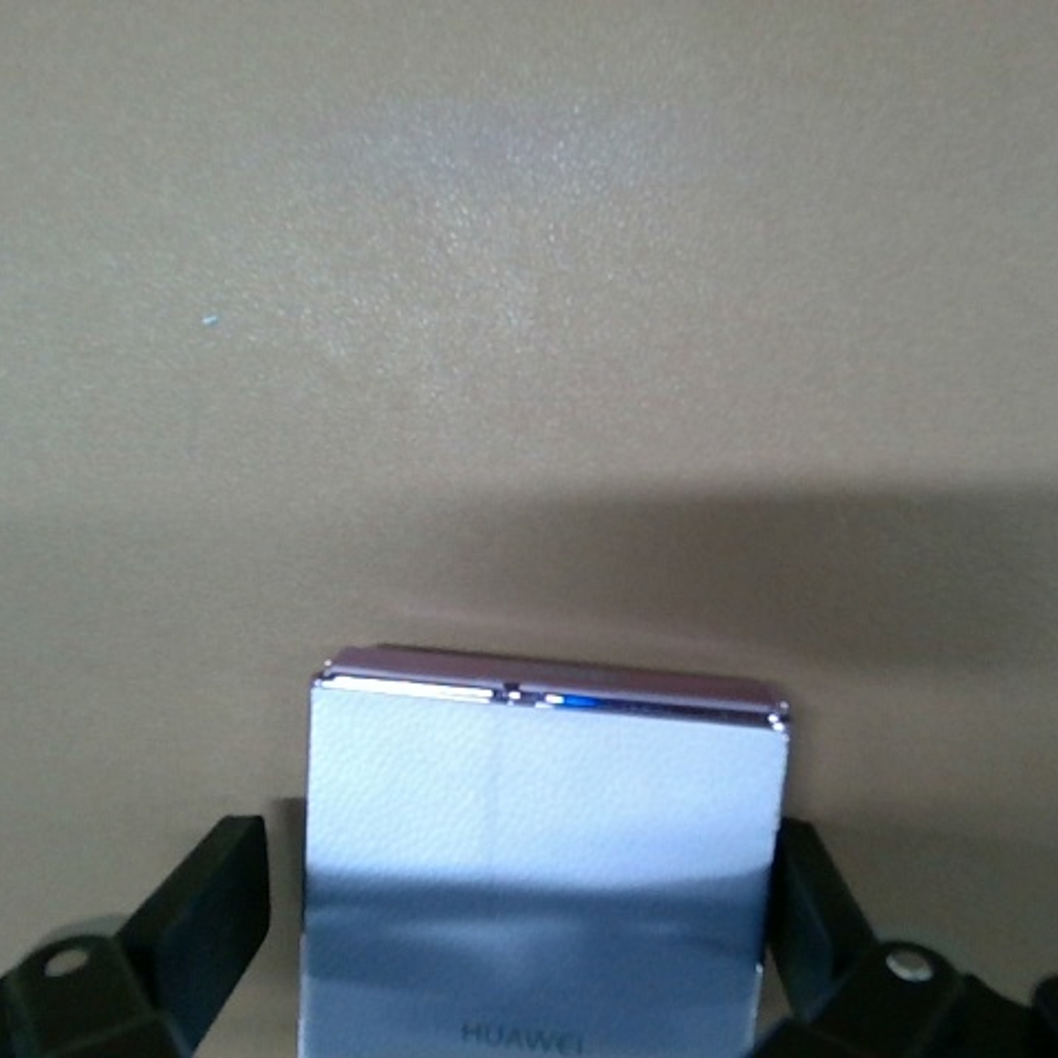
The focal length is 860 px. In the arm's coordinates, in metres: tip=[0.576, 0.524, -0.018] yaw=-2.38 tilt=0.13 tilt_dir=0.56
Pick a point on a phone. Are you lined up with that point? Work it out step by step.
Phone: at (547, 871)
Going straight down, the gripper lands at: (526, 842)
Offset right in the image ~ 0.010 m
Offset up in the image ~ 0.012 m, after correcting for the viewing angle (in raw pixels, the point is below the landing spot)
Image right, in the arm's axes = (cos(yaw), sin(yaw)) = (cos(-2.38), sin(-2.38)) = (-0.724, -0.690)
Image up, in the arm's axes = (-sin(yaw), cos(yaw)) = (0.690, -0.724)
Move = offset right * image right + offset up * image up = 0.010 * (-0.724, -0.690) + 0.012 * (0.690, -0.724) = (0.001, -0.016) m
Goal = tip + move = (0.576, 0.524) + (0.001, -0.016) = (0.577, 0.508) m
Distance to move = sqrt(0.001**2 + (-0.016)**2) = 0.016 m
Lined up (within 0.02 m)? 0.016 < 0.02, so yes
